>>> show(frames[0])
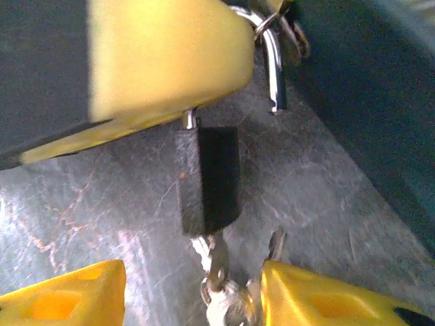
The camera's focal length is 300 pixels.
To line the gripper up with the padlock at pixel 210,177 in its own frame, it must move 0.034 m up.
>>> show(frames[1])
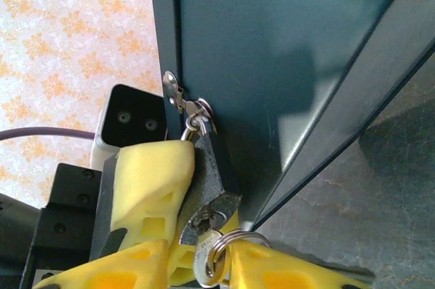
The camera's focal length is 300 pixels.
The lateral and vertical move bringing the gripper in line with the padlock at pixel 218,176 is 0.006 m right and 0.022 m up.
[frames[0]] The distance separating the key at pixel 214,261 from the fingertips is 0.007 m.
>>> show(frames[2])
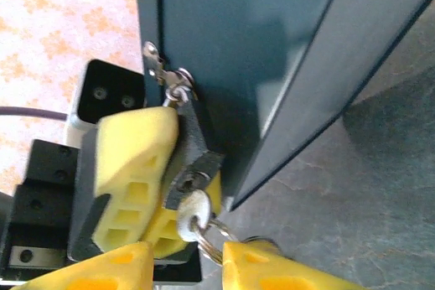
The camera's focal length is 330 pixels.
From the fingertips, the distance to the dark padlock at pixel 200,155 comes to 0.032 m.
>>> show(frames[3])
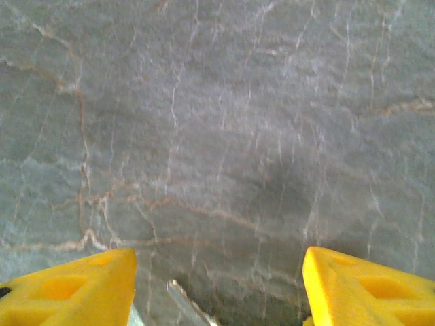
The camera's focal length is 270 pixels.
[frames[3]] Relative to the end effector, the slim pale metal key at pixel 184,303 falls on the left.
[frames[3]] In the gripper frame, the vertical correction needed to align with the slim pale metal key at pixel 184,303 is 0.020 m down.
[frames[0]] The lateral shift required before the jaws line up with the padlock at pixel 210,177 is 0.004 m right.
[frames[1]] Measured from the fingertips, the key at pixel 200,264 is 0.004 m away.
